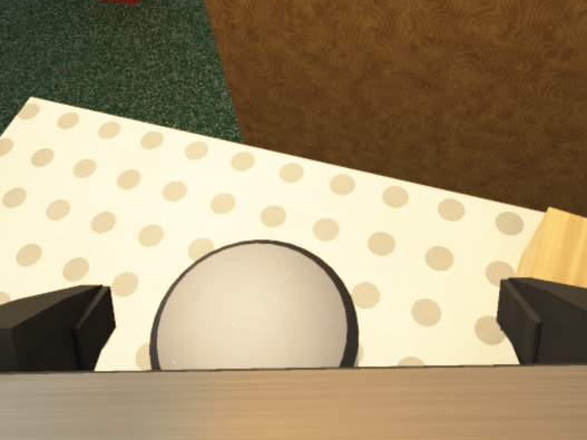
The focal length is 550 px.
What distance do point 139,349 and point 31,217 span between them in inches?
4.87

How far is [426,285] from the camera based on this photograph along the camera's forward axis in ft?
1.011

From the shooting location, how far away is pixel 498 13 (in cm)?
53.4

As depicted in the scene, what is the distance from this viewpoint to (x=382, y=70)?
2.129ft

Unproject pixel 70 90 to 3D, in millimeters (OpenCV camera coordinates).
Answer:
(-550, -319, 1365)

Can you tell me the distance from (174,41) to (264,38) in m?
0.833

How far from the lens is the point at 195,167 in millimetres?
367

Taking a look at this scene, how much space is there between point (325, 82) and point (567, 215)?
0.479 meters

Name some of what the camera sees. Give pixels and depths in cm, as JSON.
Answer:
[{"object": "can", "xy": [255, 312], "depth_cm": 19.2}, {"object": "block", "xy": [581, 254], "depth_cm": 25.1}]

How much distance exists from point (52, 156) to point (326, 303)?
10.73 inches

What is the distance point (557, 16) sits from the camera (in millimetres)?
515

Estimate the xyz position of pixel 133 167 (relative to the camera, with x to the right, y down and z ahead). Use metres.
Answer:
(-0.108, -0.035, 0.372)

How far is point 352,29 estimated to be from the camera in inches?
24.11

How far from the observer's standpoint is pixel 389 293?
308 millimetres

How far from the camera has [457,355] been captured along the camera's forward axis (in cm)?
28.6
